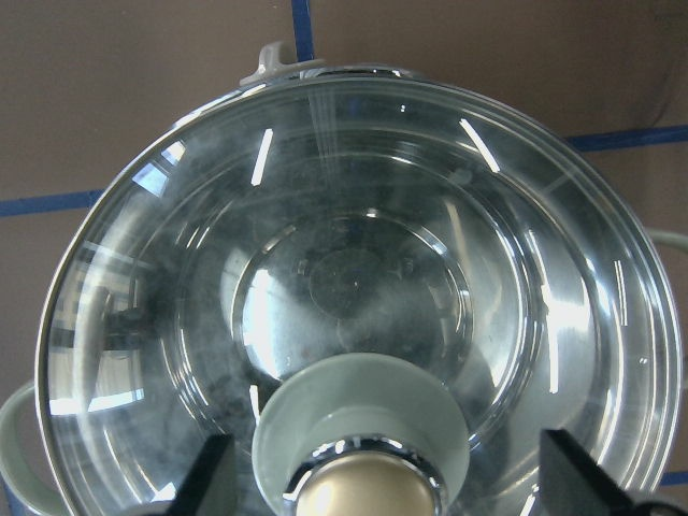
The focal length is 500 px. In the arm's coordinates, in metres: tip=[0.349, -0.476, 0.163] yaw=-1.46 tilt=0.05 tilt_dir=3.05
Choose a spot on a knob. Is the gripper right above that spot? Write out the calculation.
Knob: pixel (360, 425)
Spot straight below the gripper: (384, 441)
Gap right in the image ≈ -0.007 m
Gap up in the image ≈ 0.018 m
Image right, in the arm's axes = (cos(yaw), sin(yaw)) = (cos(-1.46), sin(-1.46)) = (0.111, -0.994)
Image up, in the arm's axes = (-sin(yaw), cos(yaw)) = (0.994, 0.111)
Move = gap right × image right + gap up × image up = -0.007 × (0.111, -0.994) + 0.018 × (0.994, 0.111) = (0.017, 0.009) m
Target = tip + move = (0.349, -0.476) + (0.017, 0.009) = (0.366, -0.467) m
Distance to move = √(0.017² + 0.009²) = 0.019 m
Lined up (within 0.02 m)? 0.019 < 0.02, so yes
